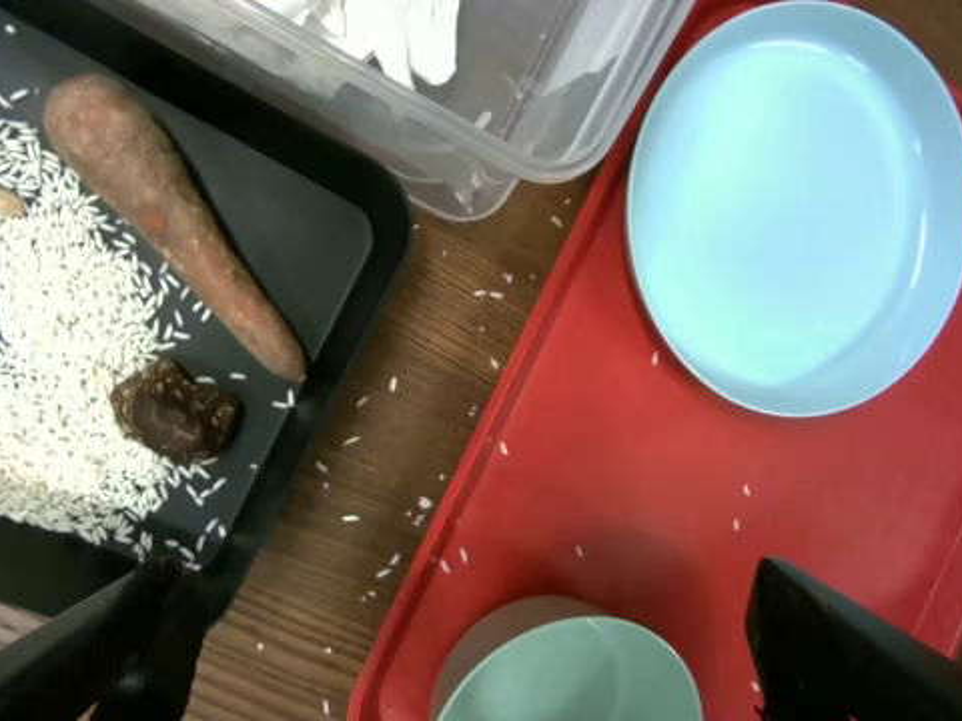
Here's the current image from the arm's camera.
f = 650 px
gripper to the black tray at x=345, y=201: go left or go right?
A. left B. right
A. left
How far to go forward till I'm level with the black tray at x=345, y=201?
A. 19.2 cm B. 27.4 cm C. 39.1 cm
A. 19.2 cm
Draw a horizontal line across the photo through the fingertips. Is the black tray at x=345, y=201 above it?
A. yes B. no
A. yes
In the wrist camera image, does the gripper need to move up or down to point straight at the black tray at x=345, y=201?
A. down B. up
B. up
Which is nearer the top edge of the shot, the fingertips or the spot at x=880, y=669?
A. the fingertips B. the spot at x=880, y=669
A. the fingertips
